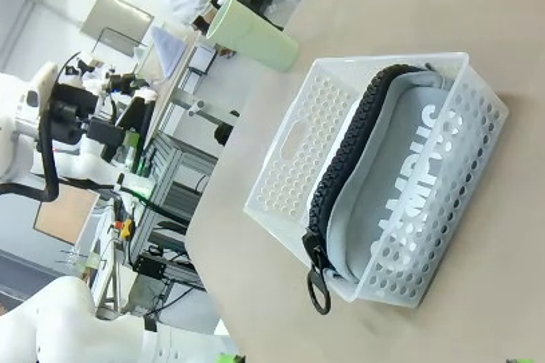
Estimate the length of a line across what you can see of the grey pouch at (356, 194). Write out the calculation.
Real size ~ 22.0 cm
Opposite edges: (309, 297), (416, 67)
Size in the image = sqrt((416 - 309)**2 + (297 - 67)**2) = 254 px
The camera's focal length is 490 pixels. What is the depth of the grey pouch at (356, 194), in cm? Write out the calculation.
Depth = focal length * real size / size in the image = 490 * 22.0 / 254 = 42.4 cm
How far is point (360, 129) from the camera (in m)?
0.391
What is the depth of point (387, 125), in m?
0.402
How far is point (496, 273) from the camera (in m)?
0.355
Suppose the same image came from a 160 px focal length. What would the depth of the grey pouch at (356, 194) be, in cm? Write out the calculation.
Depth = focal length * real size / size in the image = 160 * 22.0 / 254 = 13.9 cm
